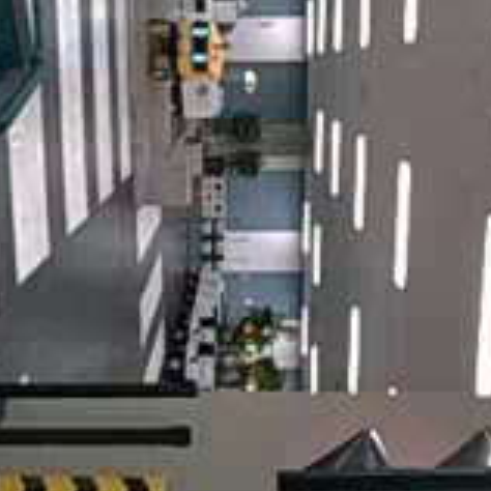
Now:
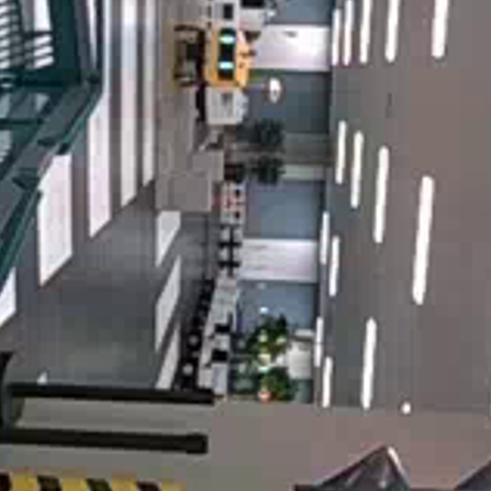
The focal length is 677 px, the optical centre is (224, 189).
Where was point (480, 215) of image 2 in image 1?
[457, 199]
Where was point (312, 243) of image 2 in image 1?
[294, 234]
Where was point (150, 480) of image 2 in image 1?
[136, 474]
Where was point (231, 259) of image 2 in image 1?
[214, 252]
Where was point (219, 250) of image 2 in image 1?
[201, 244]
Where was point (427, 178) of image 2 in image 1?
[404, 163]
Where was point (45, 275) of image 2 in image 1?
[22, 274]
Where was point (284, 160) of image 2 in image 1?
[263, 151]
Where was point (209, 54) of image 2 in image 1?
[183, 47]
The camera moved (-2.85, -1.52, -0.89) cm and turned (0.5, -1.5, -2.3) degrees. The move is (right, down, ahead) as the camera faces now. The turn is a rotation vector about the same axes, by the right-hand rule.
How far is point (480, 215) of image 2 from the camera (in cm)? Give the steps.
Same point in image 1: (457, 199)
Lens distortion: small
Corrected for the turn = (457, 199) rotated by (-0.5, 1.5, 2.3) degrees = (476, 215)
Shift in x = 476 − 480 = -4 px, too small to triangulate
Estimated depth ≈ 495.9 cm
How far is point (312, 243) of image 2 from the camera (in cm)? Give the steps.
Same point in image 1: (294, 234)
Lens distortion: small
Corrected for the turn = (294, 234) rotated by (-0.5, 1.5, 2.3) degrees = (310, 243)
Shift in x = 310 − 312 = -2 px, too small to triangulate
Estimated depth ≈ 1083.2 cm
